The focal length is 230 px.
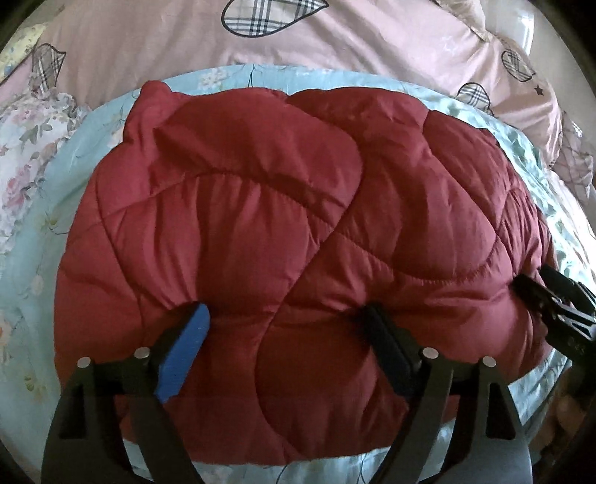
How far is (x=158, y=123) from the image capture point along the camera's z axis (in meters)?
0.154

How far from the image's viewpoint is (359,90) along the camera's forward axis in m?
0.174

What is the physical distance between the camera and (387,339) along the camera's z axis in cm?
8.1

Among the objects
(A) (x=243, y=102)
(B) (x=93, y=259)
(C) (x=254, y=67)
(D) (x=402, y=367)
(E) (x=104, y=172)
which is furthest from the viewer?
(C) (x=254, y=67)

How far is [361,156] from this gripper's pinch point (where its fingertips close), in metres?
0.100

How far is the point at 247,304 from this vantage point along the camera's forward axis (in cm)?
10.4

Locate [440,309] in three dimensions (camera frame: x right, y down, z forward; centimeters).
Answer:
(7.6, 3.3, 9.2)

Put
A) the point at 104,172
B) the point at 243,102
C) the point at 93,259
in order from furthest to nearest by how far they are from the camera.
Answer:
the point at 243,102, the point at 104,172, the point at 93,259

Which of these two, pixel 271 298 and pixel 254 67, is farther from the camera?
pixel 254 67

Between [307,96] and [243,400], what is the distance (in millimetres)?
234

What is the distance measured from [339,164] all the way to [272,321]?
0.092m

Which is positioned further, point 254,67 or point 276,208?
point 254,67

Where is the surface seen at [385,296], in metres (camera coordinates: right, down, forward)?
(0.048, 0.026, 0.104)

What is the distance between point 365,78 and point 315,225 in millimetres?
448

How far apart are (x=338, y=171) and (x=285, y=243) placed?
5.1 cm

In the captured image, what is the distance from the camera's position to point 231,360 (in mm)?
93

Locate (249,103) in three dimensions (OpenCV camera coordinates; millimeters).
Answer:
(-30, -110, 155)

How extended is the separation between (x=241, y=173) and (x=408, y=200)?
0.299 feet

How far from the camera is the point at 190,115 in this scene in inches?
6.18

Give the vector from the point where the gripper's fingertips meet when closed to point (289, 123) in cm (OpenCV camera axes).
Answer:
(0.2, -11.8, 1.3)

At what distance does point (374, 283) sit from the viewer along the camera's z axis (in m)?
0.104

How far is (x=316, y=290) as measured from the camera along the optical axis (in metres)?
0.104

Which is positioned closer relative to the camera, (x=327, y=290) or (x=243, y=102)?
(x=327, y=290)

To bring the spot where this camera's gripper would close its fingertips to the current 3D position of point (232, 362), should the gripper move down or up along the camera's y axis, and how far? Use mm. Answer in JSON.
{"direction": "down", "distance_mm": 19}

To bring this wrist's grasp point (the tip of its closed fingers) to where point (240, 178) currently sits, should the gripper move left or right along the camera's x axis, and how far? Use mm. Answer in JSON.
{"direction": "left", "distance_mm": 25}

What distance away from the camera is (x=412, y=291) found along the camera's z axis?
3.90 inches

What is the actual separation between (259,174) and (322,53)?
0.422 m
